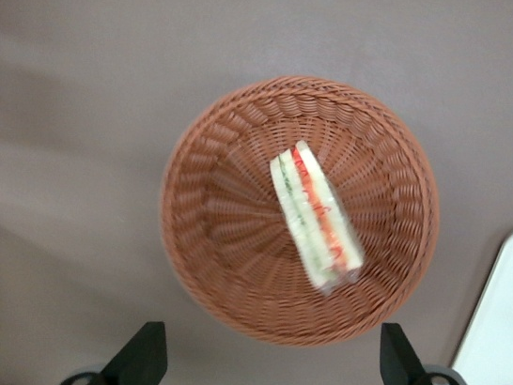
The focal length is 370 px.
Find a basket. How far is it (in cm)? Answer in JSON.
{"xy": [228, 241], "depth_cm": 43.5}
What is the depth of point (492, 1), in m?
0.375
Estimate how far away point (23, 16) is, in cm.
39.7
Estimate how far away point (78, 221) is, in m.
0.450
